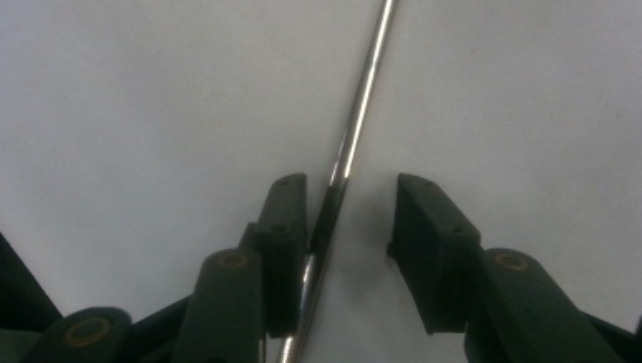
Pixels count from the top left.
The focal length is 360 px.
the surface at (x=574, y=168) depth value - 108 millimeters
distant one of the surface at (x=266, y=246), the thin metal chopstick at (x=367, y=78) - the thin metal chopstick at (x=367, y=78)
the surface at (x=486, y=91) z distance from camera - 106 millimeters
